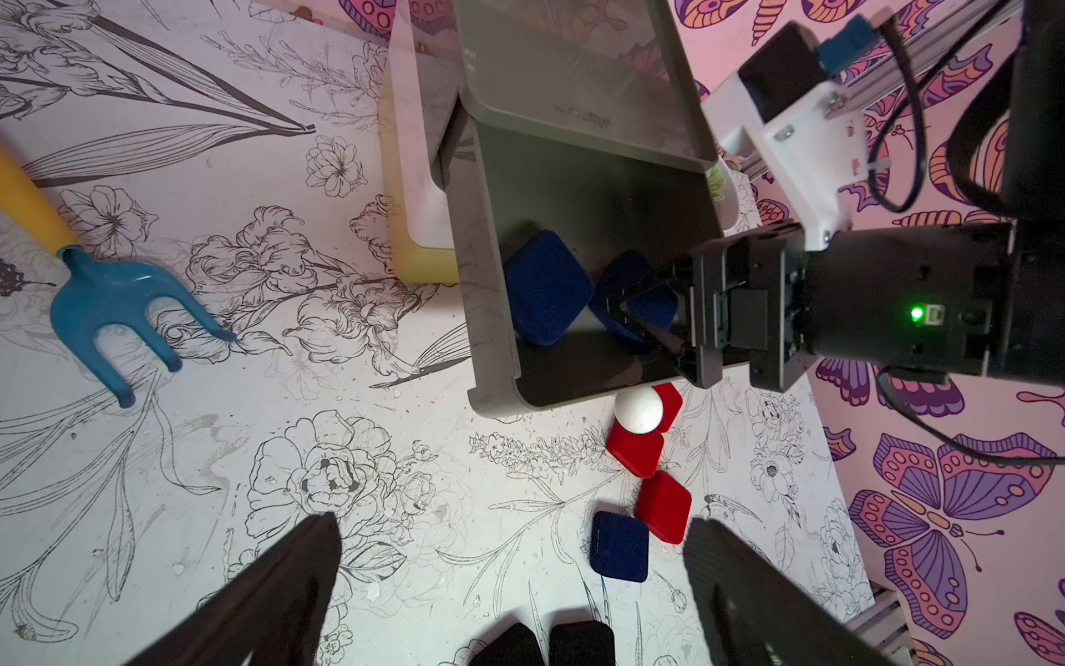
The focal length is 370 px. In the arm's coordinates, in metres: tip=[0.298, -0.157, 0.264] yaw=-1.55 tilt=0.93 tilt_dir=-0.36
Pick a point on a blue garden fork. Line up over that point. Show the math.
Blue garden fork: pixel (108, 292)
Spot straight below the gripper: (375, 498)
Error right in the picture ~ -0.197 m
Error up in the picture ~ 0.129 m
Picture right, in the arm's axes = (cos(yaw), sin(yaw)) = (cos(-1.55), sin(-1.55)) = (0.021, -1.000)
Picture up, in the arm's axes = (-sin(yaw), cos(yaw)) = (1.000, 0.021)
Move = error right * picture right + error up * picture up = -0.197 * (0.021, -1.000) + 0.129 * (1.000, 0.021) = (0.125, 0.200) m
Target = tip + move = (0.298, -0.157) + (0.125, 0.200) = (0.423, 0.043) m
Distance to move = sqrt(0.125**2 + 0.200**2) = 0.236 m
Lined up already (within 0.02 m)? 0.236 >= 0.02, so no
